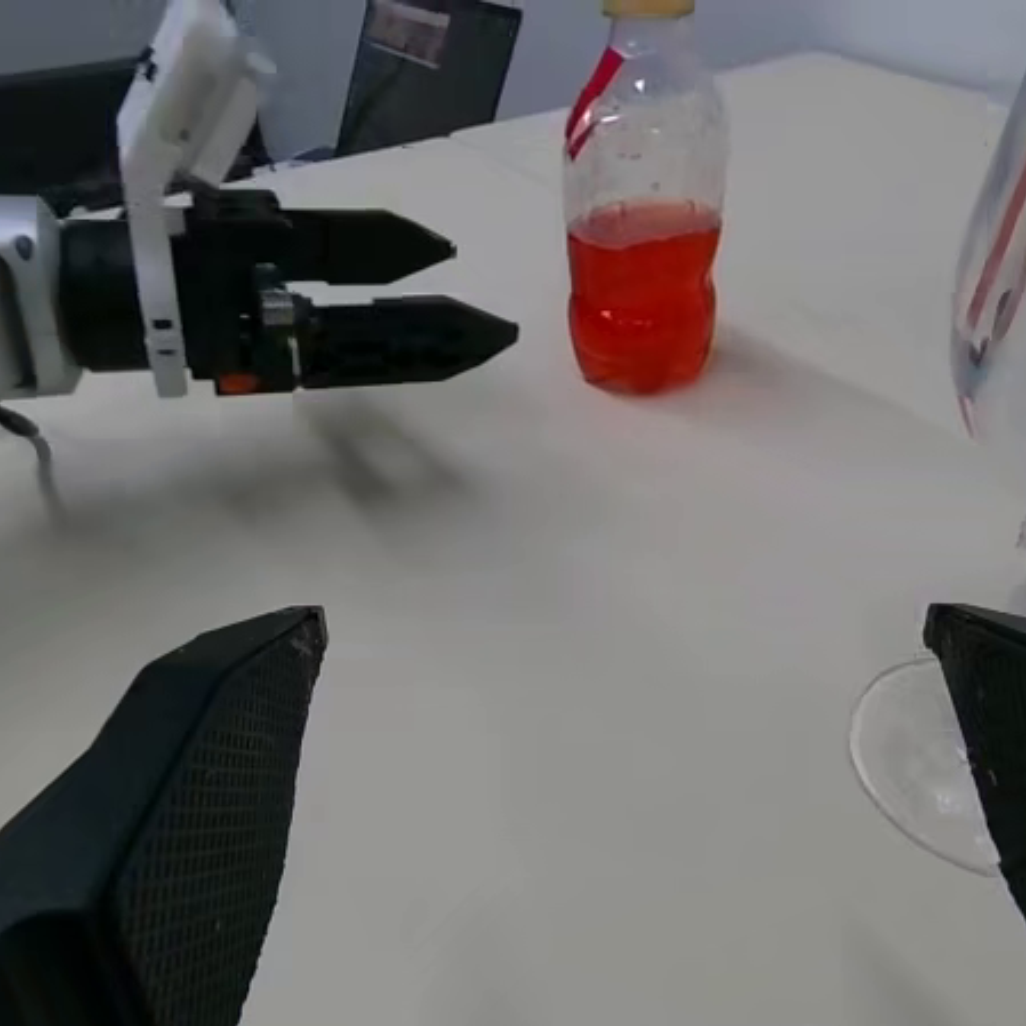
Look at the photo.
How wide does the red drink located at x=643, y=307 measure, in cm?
5.6 cm

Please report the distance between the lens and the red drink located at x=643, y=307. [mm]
348 mm

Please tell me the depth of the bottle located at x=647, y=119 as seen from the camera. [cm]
31.1 cm

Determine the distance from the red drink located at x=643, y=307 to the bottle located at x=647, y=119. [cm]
6.7 cm

